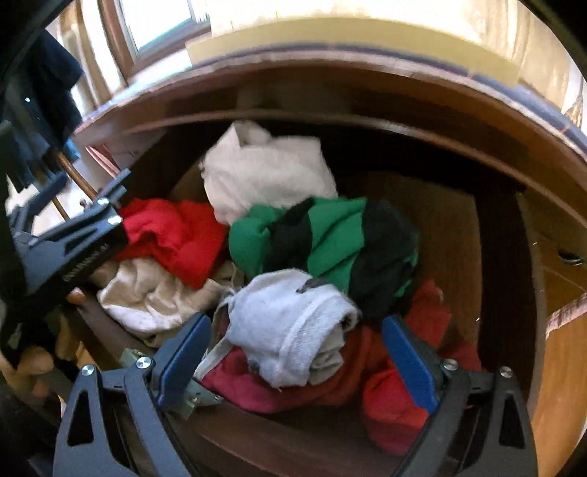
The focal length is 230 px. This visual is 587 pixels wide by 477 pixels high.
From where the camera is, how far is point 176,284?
0.167 meters

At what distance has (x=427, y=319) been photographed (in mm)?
127

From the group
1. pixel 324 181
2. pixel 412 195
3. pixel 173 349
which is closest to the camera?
pixel 173 349

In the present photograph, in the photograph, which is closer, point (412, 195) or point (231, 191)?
point (231, 191)

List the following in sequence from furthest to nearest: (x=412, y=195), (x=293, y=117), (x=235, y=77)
(x=412, y=195), (x=293, y=117), (x=235, y=77)

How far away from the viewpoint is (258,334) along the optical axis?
110 millimetres

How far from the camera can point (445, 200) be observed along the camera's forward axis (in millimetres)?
212

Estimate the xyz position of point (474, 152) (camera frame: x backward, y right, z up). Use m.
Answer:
(-0.106, 0.123, 0.069)

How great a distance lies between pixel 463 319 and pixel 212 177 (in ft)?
0.820

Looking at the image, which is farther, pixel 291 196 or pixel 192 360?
pixel 291 196

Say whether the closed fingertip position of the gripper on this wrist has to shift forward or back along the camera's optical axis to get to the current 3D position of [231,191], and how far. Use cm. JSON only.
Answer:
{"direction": "forward", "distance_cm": 3.9}

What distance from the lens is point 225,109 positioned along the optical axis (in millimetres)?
162

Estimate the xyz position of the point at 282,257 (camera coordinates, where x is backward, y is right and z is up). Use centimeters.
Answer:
(-13.6, -0.7, -0.3)

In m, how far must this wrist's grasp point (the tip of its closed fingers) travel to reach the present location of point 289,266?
0.030

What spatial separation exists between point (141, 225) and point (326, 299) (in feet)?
0.546

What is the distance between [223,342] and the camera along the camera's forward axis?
150 mm

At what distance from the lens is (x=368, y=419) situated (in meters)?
0.102

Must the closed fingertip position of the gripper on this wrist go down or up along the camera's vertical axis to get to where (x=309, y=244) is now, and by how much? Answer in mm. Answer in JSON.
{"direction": "up", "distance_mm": 41}

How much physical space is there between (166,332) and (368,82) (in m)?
0.224

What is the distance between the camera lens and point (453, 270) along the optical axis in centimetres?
17.3

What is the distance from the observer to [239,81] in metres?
0.128

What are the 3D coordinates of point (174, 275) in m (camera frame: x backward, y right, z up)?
(-0.168, -0.099, -0.019)

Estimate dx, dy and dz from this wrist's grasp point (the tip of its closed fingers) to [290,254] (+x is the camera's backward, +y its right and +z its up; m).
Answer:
(-0.005, -0.003, 0.035)

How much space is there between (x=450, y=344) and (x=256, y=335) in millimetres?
142

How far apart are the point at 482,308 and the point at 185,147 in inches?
16.05

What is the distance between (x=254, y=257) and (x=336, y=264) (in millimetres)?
53

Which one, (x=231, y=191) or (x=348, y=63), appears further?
(x=231, y=191)
